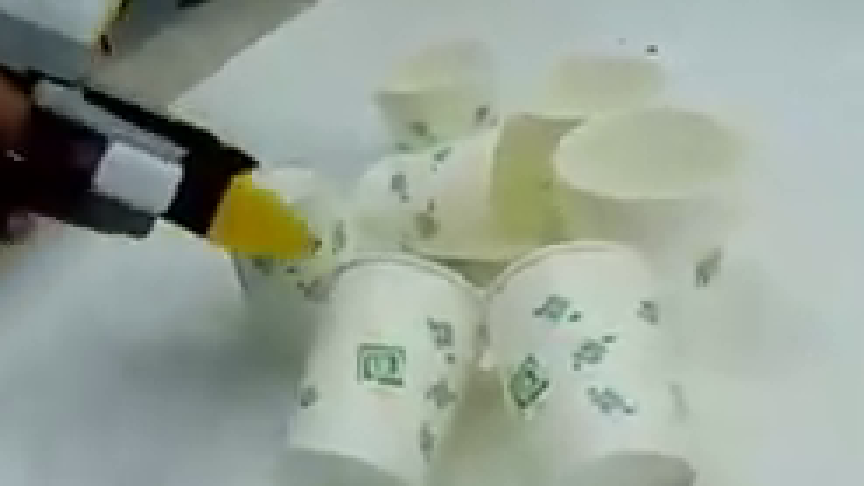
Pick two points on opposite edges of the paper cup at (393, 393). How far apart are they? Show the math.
True span ≈ 5.7 cm
Edges: (305, 364), (454, 414)
Span in pixels = sqrt((454 - 305)^2 + (414 - 364)^2) = 157 px
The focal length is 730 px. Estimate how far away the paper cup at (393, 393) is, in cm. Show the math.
Distance = focal length * true span / span in pixels = 730 * 5.7 / 157 = 26.5 cm
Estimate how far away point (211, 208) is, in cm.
27.9
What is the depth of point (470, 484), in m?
0.277
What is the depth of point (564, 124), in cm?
31.9
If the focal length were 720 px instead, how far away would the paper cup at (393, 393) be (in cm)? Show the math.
Distance = focal length * true span / span in pixels = 720 * 5.7 / 157 = 26.1 cm
